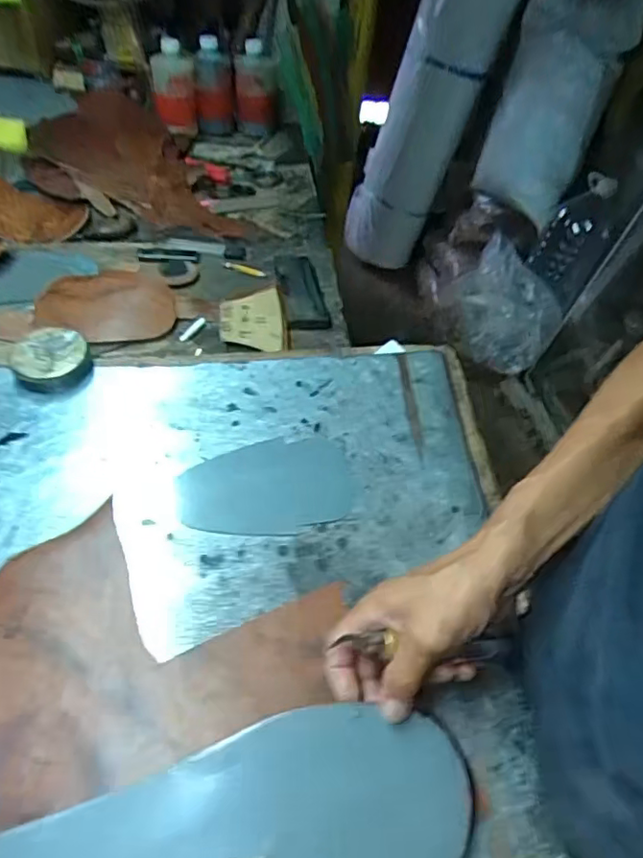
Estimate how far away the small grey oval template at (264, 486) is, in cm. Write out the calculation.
Edge pixels: (175, 504), (351, 476)
True span ~ 16.7 cm
Span in the image = sqrt((351 - 175)**2 + (504 - 476)**2) = 178 px
Focal length ~ 570 px
Depth = focal length * true span / span in the image = 570 * 16.7 / 178 = 53.5 cm
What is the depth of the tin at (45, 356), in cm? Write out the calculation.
Edge pixels: (9, 360), (92, 360)
True span ~ 8.8 cm
Span in the image = 92 - 9 = 83 px
Depth = focal length * true span / span in the image = 570 * 8.8 / 83 = 60.4 cm
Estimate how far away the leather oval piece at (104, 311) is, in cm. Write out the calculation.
Edge pixels: (34, 306), (176, 306)
True span ~ 17.7 cm
Span in the image = 176 - 34 = 142 px
Depth = focal length * true span / span in the image = 570 * 17.7 / 142 = 71.0 cm
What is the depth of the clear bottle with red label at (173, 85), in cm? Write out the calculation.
Edge pixels: (169, 36), (176, 133)
True span ~ 17.2 cm
Span in the image = sqrt((176 - 169)**2 + (133 - 36)**2) = 97 px
Depth = focal length * true span / span in the image = 570 * 17.2 / 97 = 101.1 cm
